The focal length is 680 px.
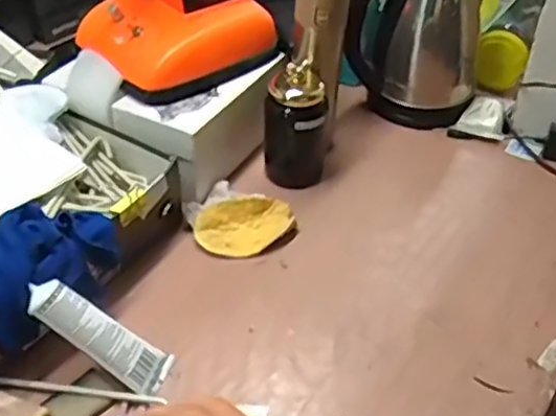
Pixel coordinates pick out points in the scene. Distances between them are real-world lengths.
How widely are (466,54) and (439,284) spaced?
37.6cm

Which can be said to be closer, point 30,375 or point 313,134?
point 30,375

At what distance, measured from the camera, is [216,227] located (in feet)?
2.620

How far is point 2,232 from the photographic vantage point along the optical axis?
0.644m

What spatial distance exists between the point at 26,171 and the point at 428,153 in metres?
0.511

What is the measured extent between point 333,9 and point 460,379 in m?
0.439

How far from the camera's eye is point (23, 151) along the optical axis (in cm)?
78.8

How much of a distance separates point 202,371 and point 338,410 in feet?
0.452

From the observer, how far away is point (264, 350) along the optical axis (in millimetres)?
690

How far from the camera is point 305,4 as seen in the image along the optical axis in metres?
0.795

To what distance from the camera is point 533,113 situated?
0.929 metres

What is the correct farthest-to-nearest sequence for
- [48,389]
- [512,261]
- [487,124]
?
[487,124]
[512,261]
[48,389]

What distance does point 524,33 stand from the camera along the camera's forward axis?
3.342 feet

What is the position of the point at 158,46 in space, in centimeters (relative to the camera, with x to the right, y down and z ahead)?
(-13.7, -18.6, 80.1)

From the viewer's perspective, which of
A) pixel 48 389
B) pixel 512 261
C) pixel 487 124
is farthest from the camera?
pixel 487 124

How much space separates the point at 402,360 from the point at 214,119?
1.164 feet

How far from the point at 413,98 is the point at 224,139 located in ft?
0.976

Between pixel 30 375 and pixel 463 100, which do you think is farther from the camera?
pixel 463 100

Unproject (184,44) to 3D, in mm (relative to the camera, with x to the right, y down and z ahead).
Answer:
(-107, -188, 798)

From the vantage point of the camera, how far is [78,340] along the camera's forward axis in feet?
2.035

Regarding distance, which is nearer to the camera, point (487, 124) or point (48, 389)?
point (48, 389)

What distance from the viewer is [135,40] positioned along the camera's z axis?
0.814 m

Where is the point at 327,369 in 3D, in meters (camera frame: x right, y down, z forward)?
(0.050, 0.163, 0.674)
